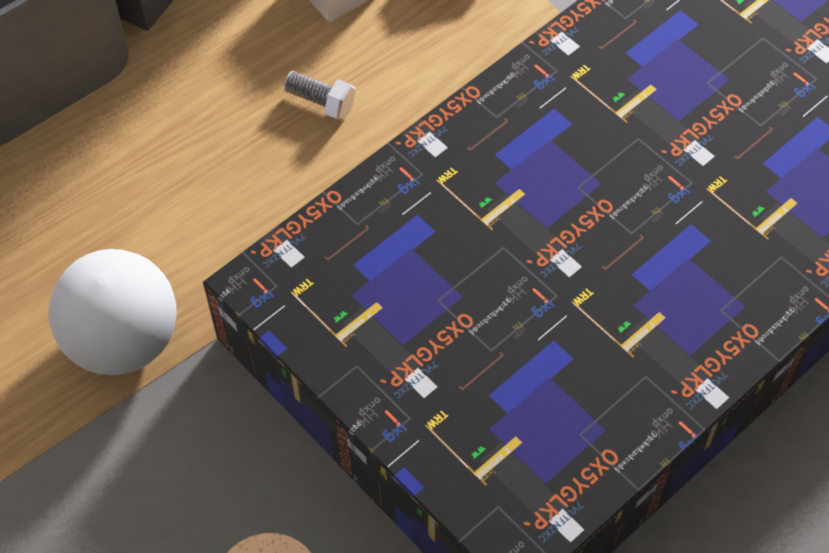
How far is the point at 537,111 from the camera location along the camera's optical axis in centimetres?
73.7

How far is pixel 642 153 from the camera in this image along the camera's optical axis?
0.72 m

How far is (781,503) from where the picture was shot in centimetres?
69.6

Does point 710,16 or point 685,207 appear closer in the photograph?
point 685,207

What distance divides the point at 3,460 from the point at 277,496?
0.13 m

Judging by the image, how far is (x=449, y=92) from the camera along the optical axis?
31.92 inches

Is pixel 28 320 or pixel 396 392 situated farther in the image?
pixel 28 320

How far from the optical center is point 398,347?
26.57 inches

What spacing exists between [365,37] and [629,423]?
0.919ft

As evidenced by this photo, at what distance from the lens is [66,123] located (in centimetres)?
80.3

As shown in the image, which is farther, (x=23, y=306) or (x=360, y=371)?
(x=23, y=306)

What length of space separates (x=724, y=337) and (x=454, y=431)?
12.5 centimetres

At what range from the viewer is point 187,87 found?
0.81 metres

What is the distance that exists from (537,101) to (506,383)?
14.9 cm

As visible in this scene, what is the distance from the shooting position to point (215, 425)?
71.8 centimetres

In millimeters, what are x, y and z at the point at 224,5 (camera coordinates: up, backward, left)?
(145, -841, 102)

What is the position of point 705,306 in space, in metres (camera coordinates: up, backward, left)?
(-0.013, -0.684, -0.127)
